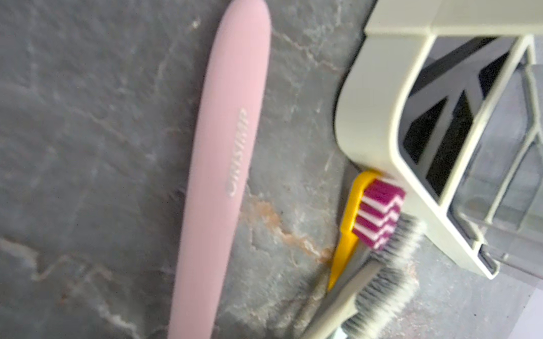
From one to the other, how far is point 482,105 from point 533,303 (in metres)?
0.652

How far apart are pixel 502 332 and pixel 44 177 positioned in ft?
2.092

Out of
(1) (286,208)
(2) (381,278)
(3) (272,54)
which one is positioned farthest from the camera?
(2) (381,278)

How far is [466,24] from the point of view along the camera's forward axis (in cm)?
10.0

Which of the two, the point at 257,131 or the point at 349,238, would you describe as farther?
the point at 349,238

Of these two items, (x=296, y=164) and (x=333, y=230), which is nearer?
(x=296, y=164)

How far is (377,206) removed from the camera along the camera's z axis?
0.404 feet

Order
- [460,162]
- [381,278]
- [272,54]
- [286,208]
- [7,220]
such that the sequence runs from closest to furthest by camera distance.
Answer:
[7,220]
[272,54]
[286,208]
[381,278]
[460,162]

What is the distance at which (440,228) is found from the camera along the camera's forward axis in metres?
0.173

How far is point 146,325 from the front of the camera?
3.27 inches

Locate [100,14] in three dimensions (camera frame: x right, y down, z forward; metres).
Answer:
(-0.031, -0.026, 0.058)

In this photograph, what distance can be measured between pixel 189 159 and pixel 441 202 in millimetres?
114

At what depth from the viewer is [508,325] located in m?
0.575

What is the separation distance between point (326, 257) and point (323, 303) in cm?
1.6

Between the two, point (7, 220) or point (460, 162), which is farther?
point (460, 162)

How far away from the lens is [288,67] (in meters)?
0.096

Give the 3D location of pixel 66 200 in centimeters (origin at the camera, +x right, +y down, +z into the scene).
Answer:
(-4.0, 0.6, 6.1)

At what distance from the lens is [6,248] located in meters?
0.054

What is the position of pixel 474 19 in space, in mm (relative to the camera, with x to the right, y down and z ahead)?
(48, -34, 100)

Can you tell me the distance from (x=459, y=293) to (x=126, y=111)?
0.311m

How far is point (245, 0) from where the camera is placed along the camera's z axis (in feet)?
0.244

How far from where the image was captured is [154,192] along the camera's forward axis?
0.075 metres

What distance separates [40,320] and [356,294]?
105 mm
